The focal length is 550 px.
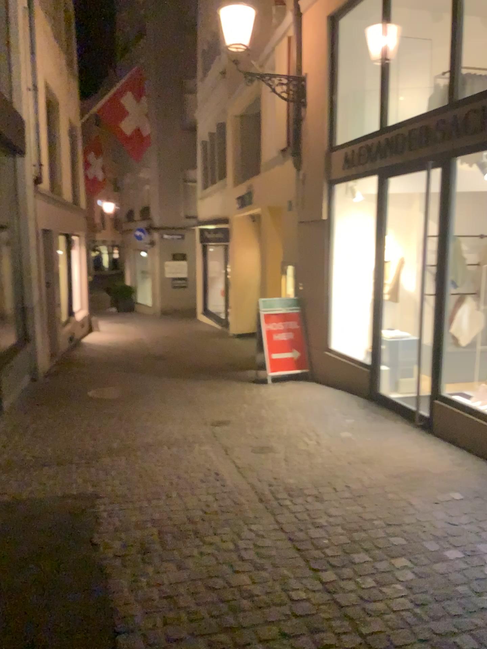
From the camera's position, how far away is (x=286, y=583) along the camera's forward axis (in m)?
2.69

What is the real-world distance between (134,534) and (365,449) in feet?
7.26

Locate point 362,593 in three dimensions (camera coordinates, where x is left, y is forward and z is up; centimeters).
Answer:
(-57, 260, -132)

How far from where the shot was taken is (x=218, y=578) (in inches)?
107

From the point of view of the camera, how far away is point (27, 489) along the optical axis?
3844mm

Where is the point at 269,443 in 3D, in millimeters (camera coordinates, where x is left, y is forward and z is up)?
(-232, 4797, -1112)

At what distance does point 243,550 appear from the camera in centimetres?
300

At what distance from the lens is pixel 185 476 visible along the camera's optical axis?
13.3 ft

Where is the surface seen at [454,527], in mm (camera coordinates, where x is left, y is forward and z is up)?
(-1249, 3219, -1240)

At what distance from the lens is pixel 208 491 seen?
3.79 meters

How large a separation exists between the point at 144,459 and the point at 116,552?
1481mm

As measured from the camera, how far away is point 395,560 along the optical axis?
9.44ft

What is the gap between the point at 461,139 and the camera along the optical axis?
4.63 metres

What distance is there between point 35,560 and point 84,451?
5.62 feet

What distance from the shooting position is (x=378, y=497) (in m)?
3.67
